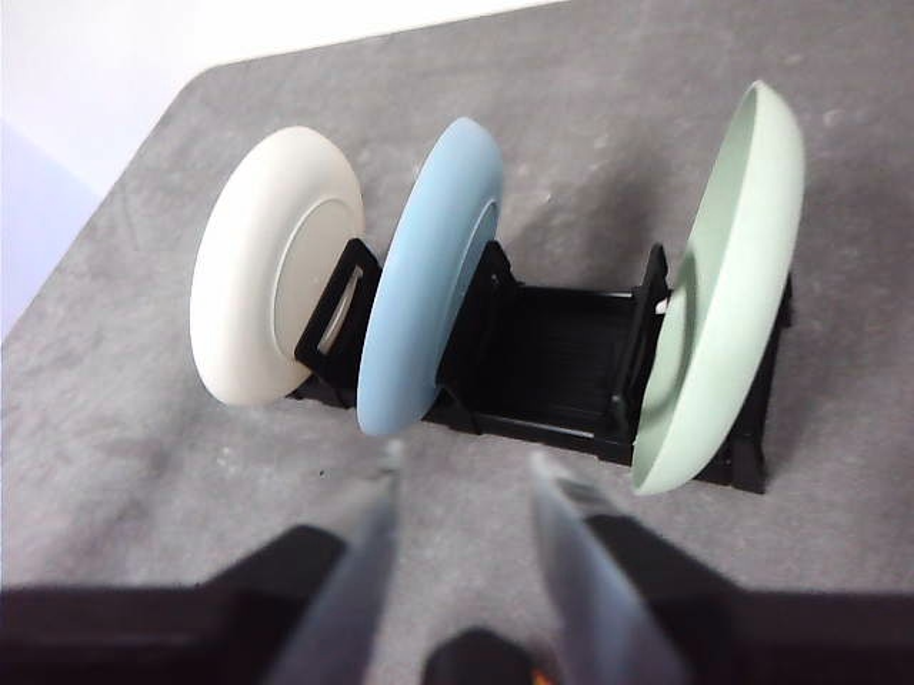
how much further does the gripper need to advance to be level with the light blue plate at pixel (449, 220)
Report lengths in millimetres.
196 millimetres
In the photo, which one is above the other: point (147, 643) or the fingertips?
the fingertips
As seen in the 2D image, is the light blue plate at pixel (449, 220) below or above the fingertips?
above
